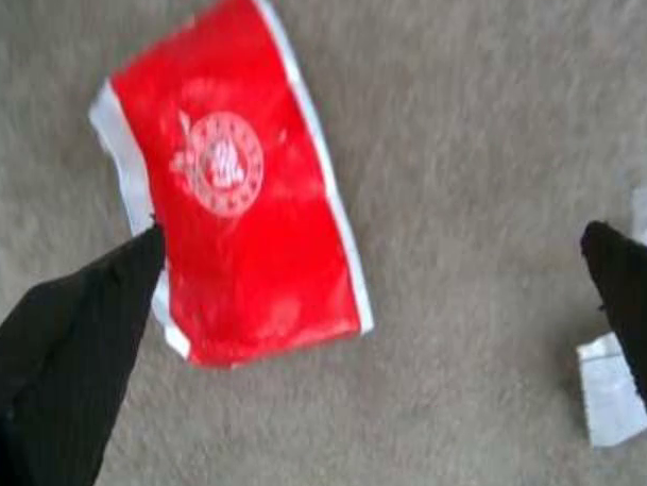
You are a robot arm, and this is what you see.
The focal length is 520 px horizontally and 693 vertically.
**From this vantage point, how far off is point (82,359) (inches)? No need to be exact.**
3 inches

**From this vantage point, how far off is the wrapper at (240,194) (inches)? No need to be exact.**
10 inches

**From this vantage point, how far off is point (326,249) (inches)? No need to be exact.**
10 inches

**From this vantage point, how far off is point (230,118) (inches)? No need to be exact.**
10 inches

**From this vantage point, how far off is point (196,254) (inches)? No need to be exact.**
9 inches

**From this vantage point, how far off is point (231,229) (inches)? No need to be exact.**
9 inches

